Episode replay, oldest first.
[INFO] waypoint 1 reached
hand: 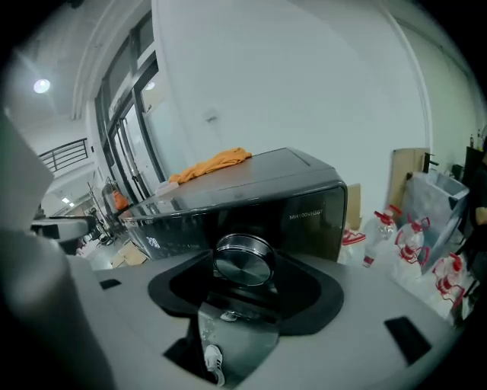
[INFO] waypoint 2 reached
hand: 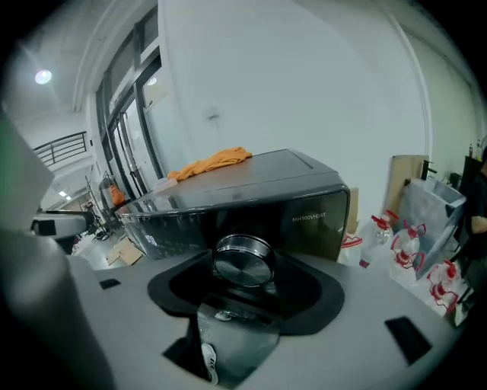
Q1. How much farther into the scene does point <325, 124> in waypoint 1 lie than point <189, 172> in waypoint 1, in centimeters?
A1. 12.4

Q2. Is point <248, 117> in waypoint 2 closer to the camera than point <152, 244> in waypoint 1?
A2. nope

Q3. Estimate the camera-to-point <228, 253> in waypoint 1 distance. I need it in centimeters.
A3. 9.4

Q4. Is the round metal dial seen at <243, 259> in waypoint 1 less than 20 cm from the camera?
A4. yep

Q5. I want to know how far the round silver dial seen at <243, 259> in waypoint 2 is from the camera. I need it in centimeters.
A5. 9.3

